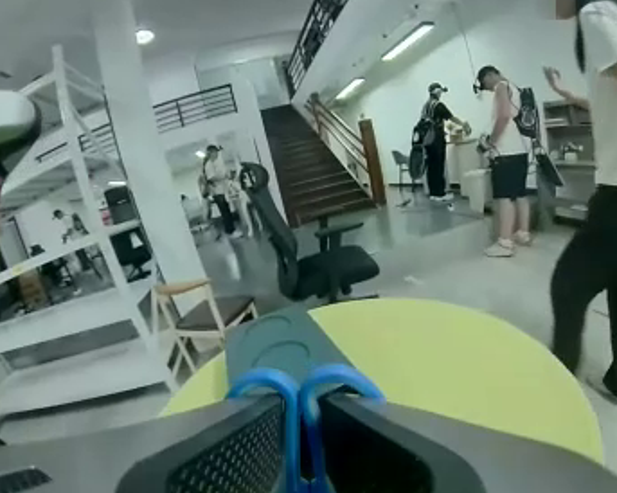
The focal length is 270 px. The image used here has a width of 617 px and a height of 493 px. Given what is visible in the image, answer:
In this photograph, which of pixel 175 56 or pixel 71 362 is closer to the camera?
pixel 71 362

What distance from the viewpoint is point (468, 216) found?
232.5 centimetres

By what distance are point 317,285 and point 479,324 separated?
3.366ft

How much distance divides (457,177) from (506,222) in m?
1.470

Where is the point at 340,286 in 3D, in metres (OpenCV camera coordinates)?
(0.166, 0.208, 1.371)

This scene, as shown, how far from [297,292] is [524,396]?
3.980ft

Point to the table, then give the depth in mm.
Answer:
(477, 366), 317 mm

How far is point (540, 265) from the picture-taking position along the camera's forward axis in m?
1.704

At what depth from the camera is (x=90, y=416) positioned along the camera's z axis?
3.851ft

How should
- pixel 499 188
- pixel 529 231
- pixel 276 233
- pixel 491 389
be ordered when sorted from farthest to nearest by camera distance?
1. pixel 529 231
2. pixel 499 188
3. pixel 276 233
4. pixel 491 389

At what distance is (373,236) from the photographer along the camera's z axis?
7.852 feet

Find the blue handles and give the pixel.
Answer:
[290, 445]

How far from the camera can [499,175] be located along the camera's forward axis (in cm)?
194.3

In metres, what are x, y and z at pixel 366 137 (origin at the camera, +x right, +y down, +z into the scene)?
(0.775, -1.480, 3.516)

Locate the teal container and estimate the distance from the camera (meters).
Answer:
(261, 331), 0.424 meters

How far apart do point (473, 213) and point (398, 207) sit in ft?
3.374

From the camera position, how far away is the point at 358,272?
137.4 cm

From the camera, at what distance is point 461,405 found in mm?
270

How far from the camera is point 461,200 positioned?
2.970 meters

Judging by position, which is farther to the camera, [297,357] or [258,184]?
[258,184]
